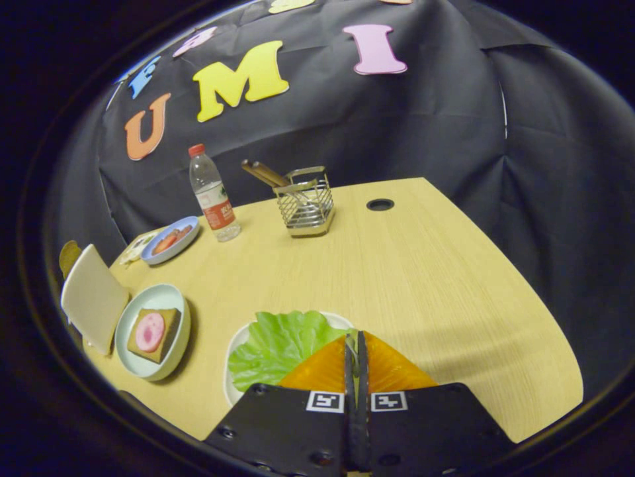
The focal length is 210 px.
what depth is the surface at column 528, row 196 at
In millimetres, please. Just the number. 378
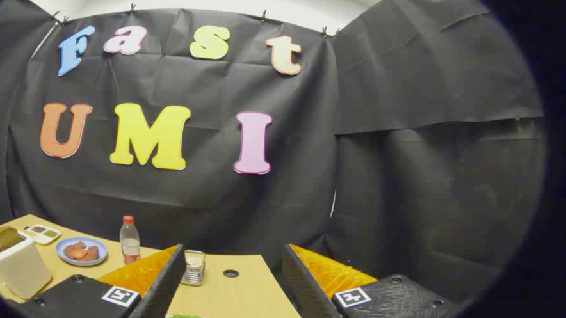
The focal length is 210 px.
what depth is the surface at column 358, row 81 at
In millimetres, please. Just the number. 842
